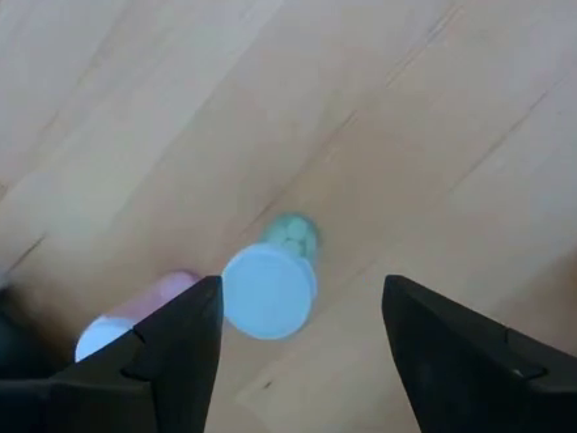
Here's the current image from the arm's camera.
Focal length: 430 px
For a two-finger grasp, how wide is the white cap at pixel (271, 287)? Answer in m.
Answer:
It measures about 0.026 m.
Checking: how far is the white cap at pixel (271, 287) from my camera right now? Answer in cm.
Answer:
About 11.7 cm from the camera.
